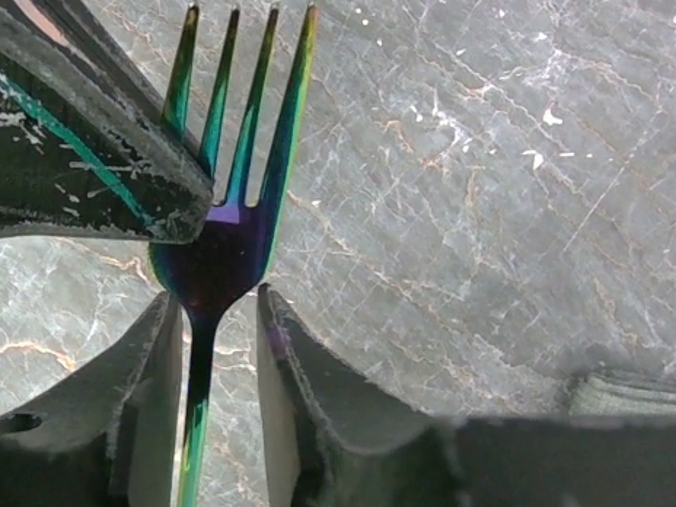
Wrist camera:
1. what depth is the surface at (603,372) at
~38 cm
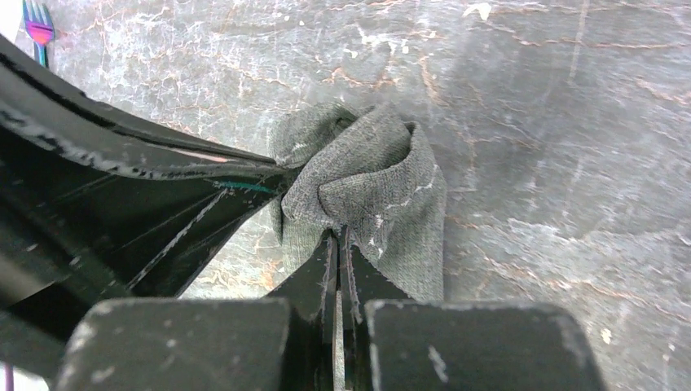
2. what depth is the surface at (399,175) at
~15 cm
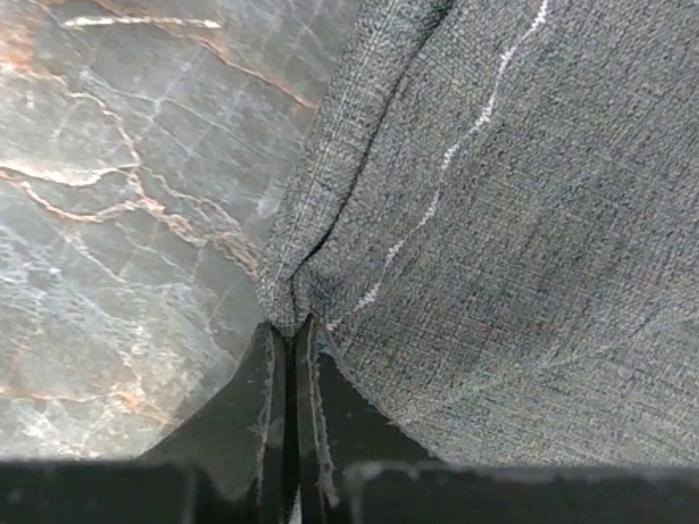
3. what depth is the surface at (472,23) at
~15 cm
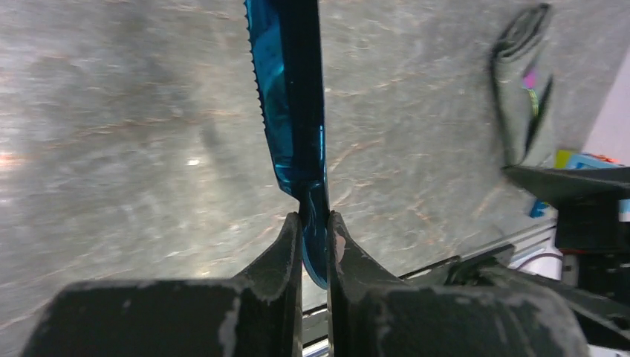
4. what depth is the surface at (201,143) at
~20 cm
